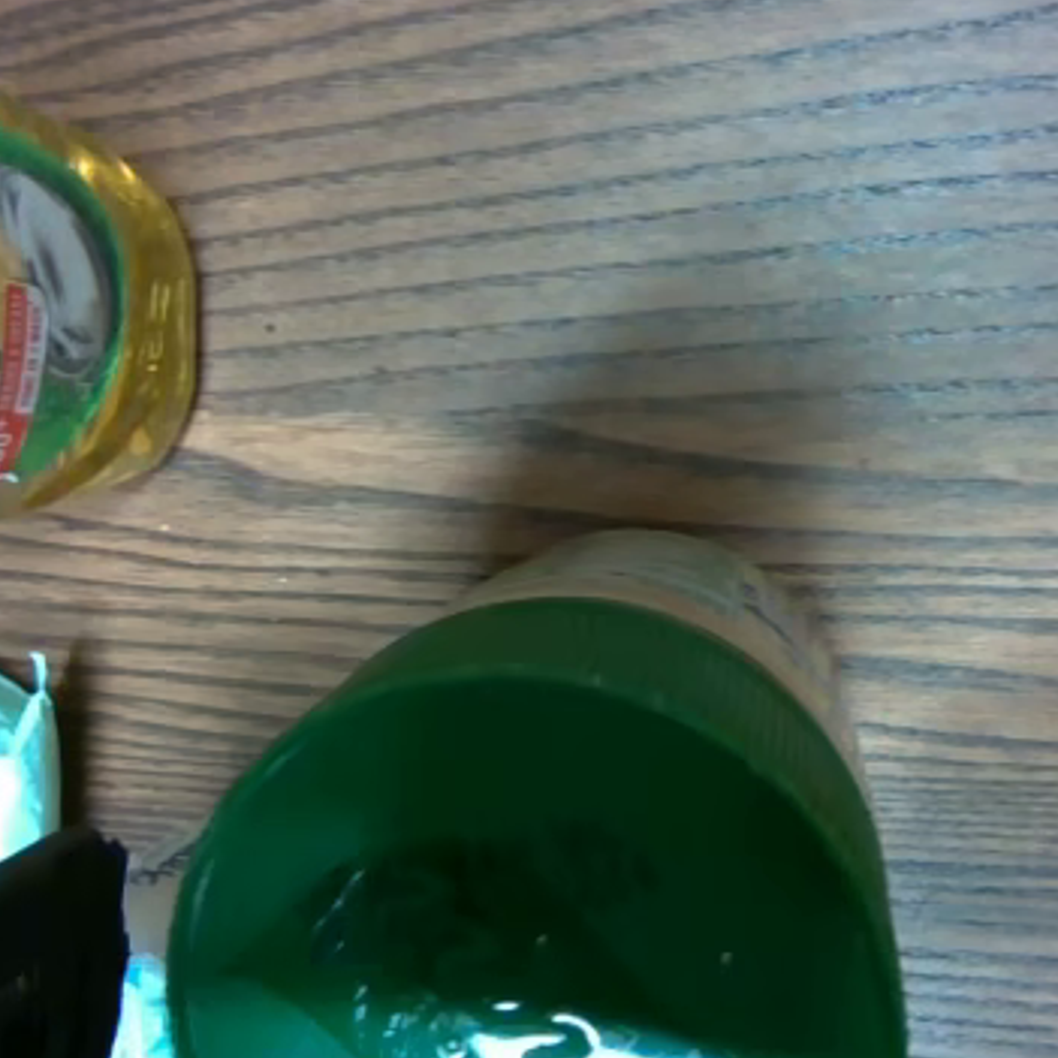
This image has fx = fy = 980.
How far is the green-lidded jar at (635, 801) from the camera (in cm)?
8.9
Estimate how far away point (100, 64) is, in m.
0.164
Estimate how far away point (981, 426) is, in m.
0.154
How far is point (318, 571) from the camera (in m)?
0.170
